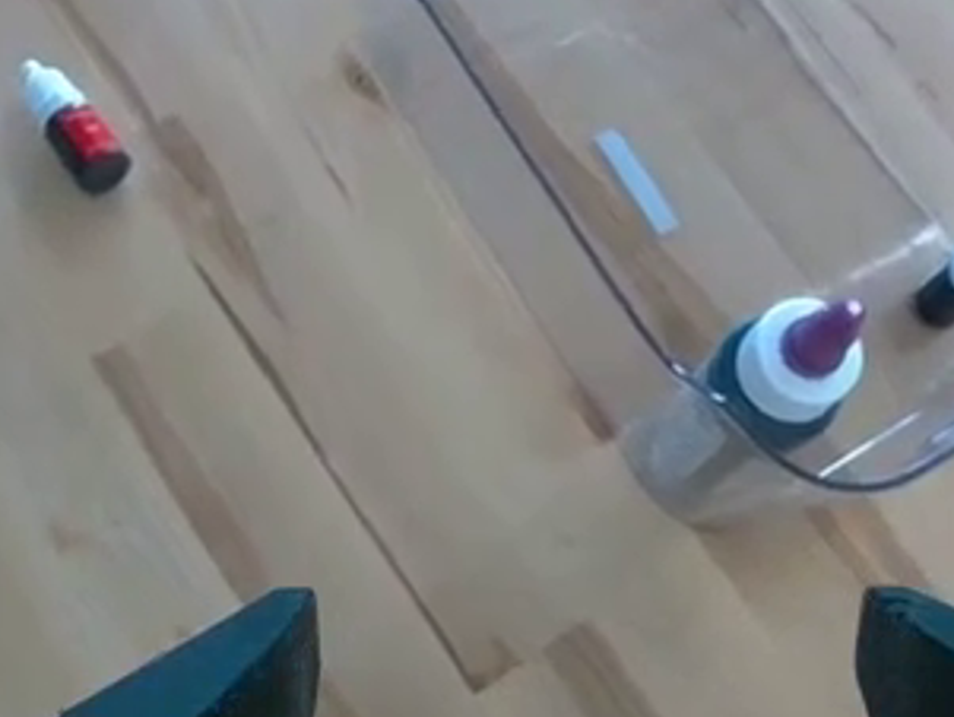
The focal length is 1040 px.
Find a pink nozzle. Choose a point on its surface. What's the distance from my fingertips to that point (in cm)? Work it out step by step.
Where the fingertips would meet: at (614, 646), depth ≈ 10.9 cm
Pink nozzle: at (819, 341), depth ≈ 23.8 cm
Ahead = object depth - fingertip depth = 23.8 - 10.9 = 12.9 cm
Right of the fingertips ≈ 6.0 cm
Down from the fingertips ≈ -4.8 cm
Total distance = √(ahead² + right² + down²) = √(12.9² + 6.0² + (-4.8)²) = 15.0 cm
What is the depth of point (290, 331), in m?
0.338
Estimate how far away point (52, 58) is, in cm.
35.3
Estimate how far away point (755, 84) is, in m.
0.384
